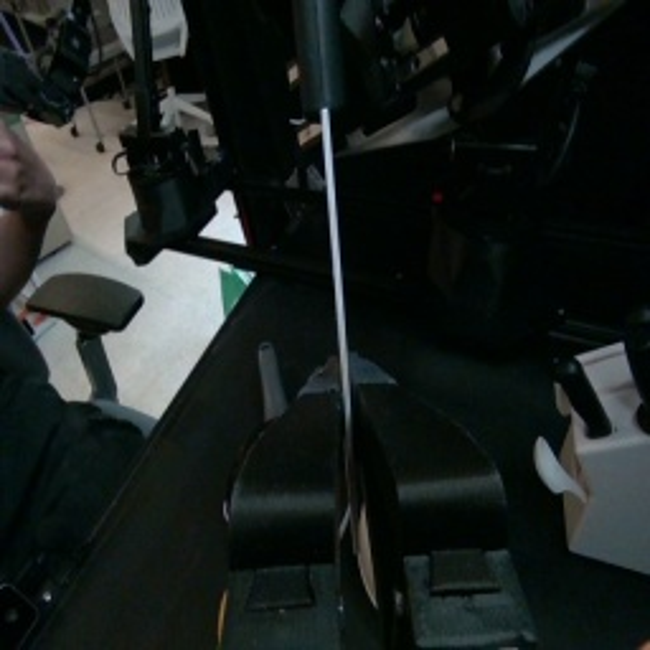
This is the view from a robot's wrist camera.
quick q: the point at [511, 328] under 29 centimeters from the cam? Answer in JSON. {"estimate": false}
